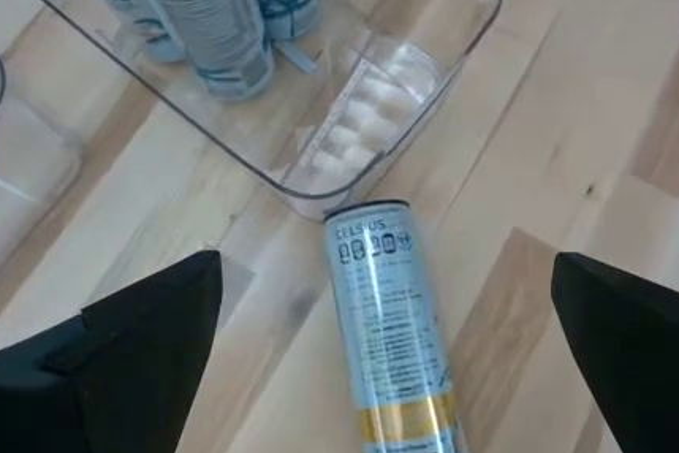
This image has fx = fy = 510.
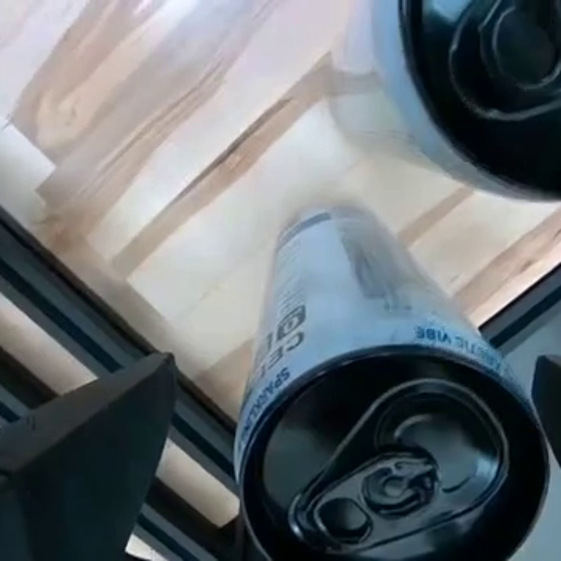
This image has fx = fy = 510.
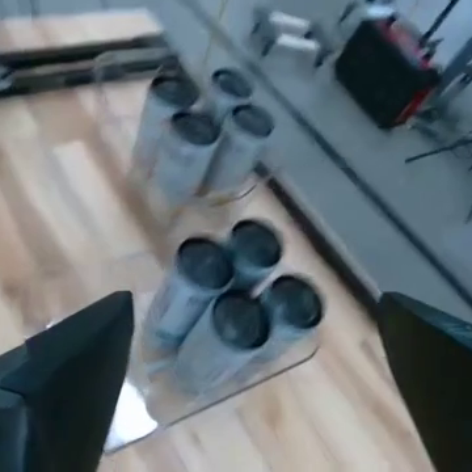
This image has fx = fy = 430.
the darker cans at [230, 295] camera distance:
14 in.
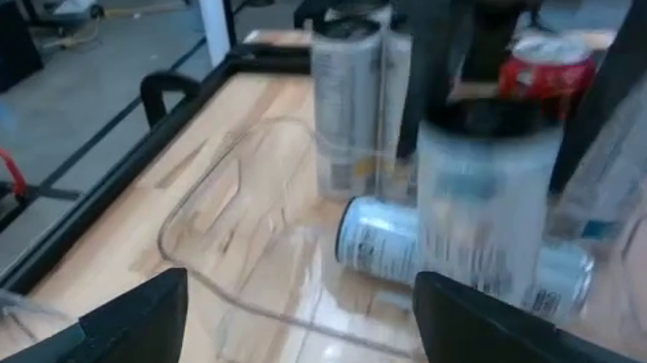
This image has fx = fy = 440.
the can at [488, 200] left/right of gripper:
Right.
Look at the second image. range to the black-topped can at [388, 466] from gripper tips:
1 in.
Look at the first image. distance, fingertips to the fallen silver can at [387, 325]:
7 in.
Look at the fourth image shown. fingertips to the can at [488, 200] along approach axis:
3 in.
